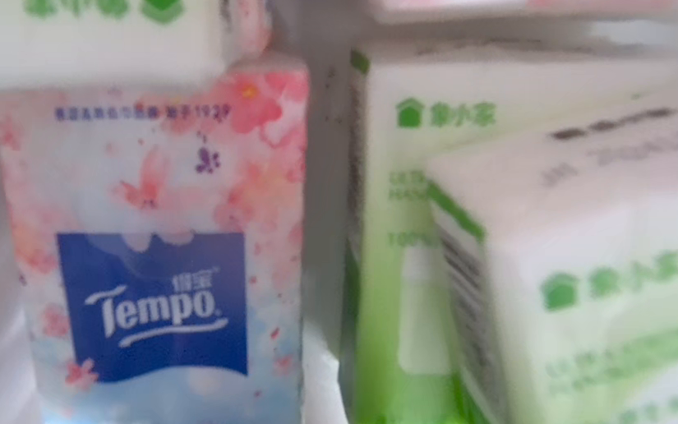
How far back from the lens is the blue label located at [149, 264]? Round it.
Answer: 9 centimetres
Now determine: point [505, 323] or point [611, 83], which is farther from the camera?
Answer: point [611, 83]
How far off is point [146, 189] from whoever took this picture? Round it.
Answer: 9 centimetres
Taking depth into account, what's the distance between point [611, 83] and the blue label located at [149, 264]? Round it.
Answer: 8 centimetres
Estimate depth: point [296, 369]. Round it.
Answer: 10 centimetres
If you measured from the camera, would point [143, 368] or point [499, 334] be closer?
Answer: point [499, 334]
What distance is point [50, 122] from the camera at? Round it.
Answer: 8 centimetres
